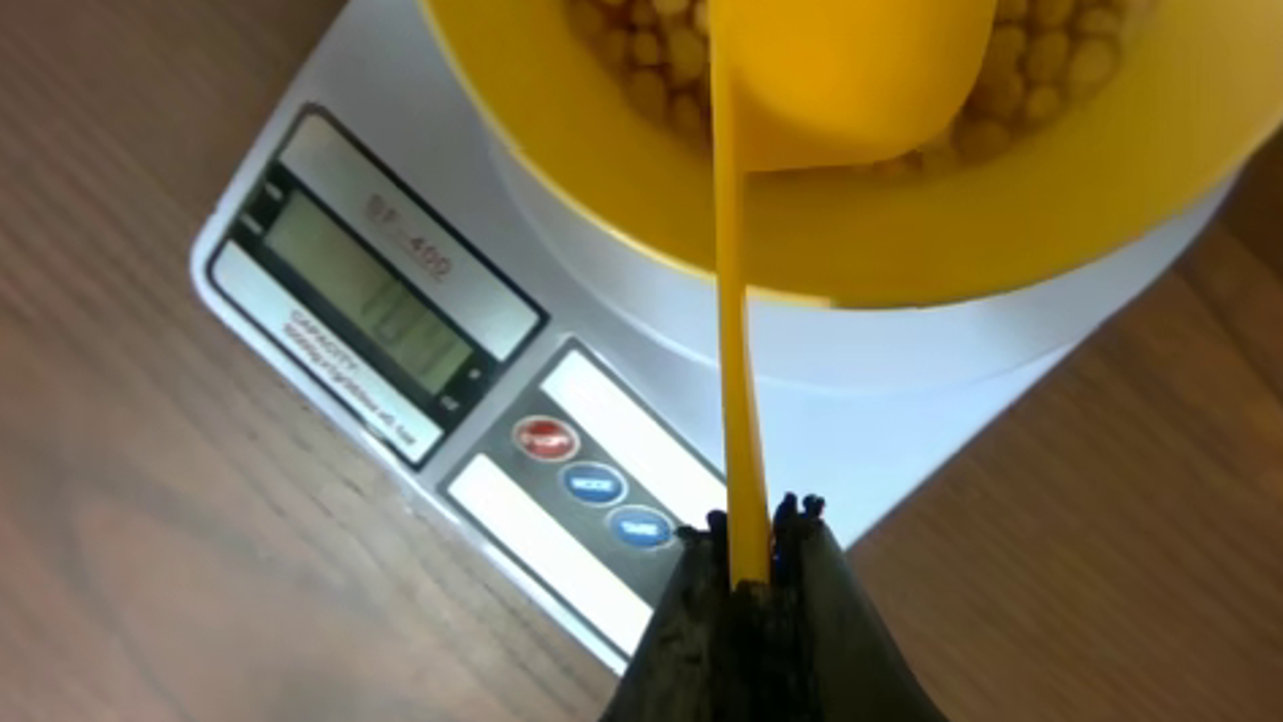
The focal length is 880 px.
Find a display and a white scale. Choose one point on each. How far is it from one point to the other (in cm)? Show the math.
Display: pixel (402, 327), depth ≈ 19.3 cm
White scale: pixel (492, 343), depth ≈ 19.0 cm
Offset in the image plane ≈ 2.1 cm
Depth offset = 19.3 - 19.0 = 0.3 cm
Total distance = sqrt(offset in the image plane^2 + depth offset^2) = sqrt(2.1^2 + 0.3^2) = 2.1 cm
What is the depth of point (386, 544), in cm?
22.9
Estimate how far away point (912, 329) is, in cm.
15.8
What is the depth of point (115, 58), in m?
0.209
